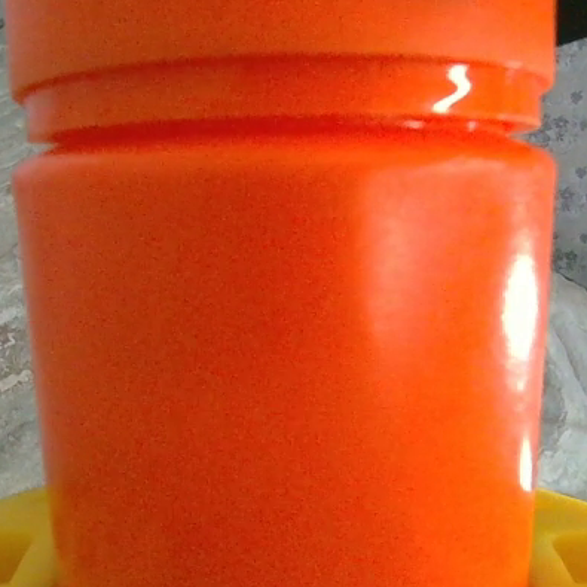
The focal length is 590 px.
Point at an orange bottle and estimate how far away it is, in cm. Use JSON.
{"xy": [284, 210], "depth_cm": 4.5}
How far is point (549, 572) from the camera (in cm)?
6.2
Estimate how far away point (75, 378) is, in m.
0.053
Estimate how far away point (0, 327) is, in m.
0.385
